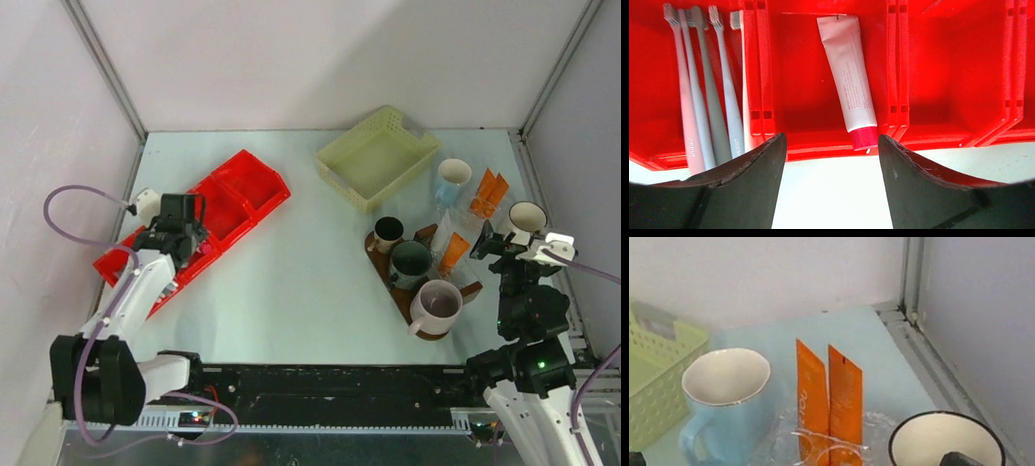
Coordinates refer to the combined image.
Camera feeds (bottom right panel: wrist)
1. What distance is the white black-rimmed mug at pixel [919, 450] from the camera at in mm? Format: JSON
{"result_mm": 418}
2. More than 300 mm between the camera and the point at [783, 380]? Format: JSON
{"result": true}
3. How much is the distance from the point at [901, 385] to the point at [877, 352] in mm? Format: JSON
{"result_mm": 71}
